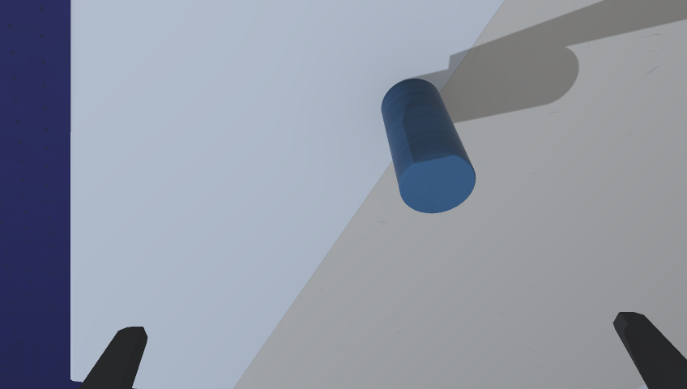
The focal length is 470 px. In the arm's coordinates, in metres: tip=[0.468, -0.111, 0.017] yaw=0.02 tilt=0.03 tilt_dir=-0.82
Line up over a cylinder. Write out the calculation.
Cylinder: at (425, 148)
Spot straight below the gripper: (354, 116)
Error right in the picture ≈ 0.016 m
Error up in the picture ≈ 0.014 m, after correcting for the viewing angle (in raw pixels, the point is below the landing spot)
Picture right, in the arm's axes = (cos(yaw), sin(yaw)) = (cos(0.02), sin(0.02)) = (1.000, 0.020)
Picture up, in the arm's axes = (-sin(yaw), cos(yaw)) = (-0.020, 1.000)
Move = error right * picture right + error up * picture up = 0.016 * (1.000, 0.020) + 0.014 * (-0.020, 1.000) = (0.016, 0.014) m
Target = tip + move = (0.468, -0.111) + (0.016, 0.014) = (0.484, -0.097) m
Length of the move = sqrt(0.016^2 + 0.014^2) = 0.021 m
Lined up before moving (within 0.02 m)? 0.021 >= 0.02, so no
